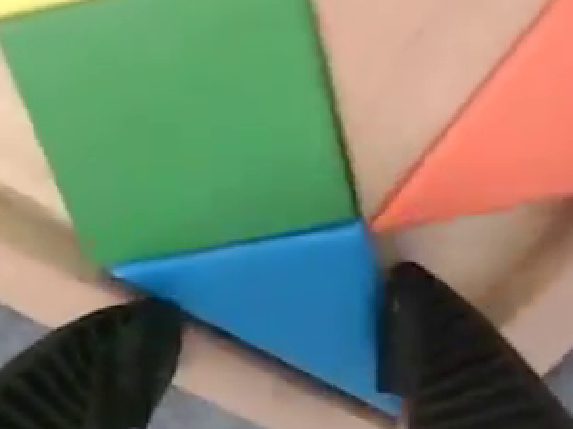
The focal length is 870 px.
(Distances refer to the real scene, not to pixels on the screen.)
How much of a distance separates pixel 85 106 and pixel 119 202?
0.053 feet

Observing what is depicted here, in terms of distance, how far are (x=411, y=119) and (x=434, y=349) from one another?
3.2 centimetres

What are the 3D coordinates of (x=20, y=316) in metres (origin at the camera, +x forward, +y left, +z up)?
(0.142, 0.043, -0.017)

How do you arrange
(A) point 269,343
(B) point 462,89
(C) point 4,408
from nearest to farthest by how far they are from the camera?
1. (C) point 4,408
2. (B) point 462,89
3. (A) point 269,343

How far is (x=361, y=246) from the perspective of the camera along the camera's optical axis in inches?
5.15

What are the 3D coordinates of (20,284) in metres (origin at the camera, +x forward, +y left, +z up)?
(0.132, 0.041, -0.011)

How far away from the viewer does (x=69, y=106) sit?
120mm

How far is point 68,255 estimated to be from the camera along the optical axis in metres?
0.133

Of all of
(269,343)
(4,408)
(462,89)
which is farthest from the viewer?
(269,343)

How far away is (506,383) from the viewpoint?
104 mm

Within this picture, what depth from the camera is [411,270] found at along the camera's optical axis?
0.430 feet

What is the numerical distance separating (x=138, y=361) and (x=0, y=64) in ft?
0.154

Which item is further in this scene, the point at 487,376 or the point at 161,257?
the point at 161,257

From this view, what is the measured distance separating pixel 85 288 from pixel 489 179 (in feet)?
0.203

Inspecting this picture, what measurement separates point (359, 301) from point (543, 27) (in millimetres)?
49

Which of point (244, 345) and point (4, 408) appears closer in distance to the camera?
point (4, 408)

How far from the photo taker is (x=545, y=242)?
0.136 m

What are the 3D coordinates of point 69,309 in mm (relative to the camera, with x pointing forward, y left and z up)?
(134, 33, -15)

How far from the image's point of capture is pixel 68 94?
119mm

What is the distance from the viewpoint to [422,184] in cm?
12.6

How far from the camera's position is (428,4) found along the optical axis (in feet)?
0.370

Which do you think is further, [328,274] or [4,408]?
[328,274]
